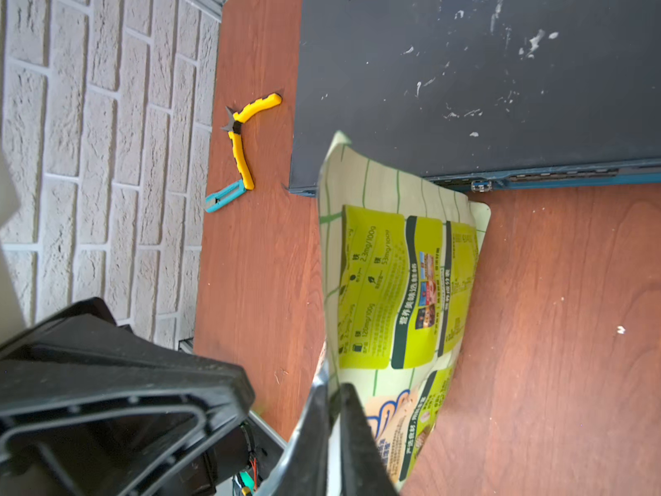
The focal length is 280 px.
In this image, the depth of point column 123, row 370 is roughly 8.9 cm.
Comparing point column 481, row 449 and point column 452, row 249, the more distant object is point column 481, row 449.
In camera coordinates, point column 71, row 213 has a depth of 51.5 cm.
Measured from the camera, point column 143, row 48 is 56.4 cm away.
